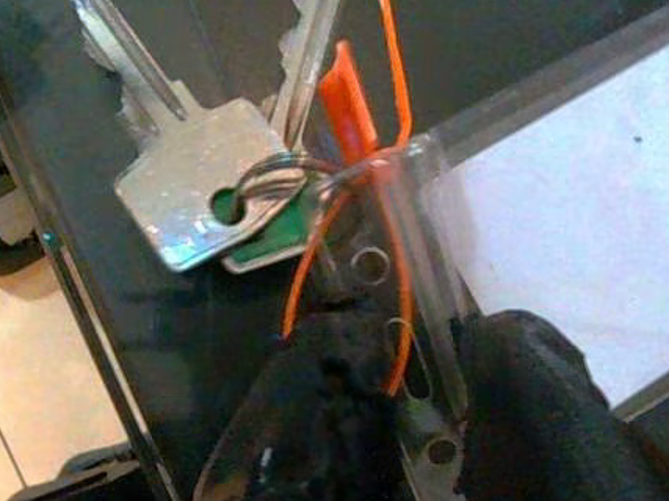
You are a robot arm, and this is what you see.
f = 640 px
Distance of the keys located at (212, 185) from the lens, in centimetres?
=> 10.0cm
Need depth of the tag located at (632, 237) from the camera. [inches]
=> 4.2in
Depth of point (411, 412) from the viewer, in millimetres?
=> 100mm
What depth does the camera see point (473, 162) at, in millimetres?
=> 106mm
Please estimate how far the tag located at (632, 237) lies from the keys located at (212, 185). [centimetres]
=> 7.2cm
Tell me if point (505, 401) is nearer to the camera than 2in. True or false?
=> false
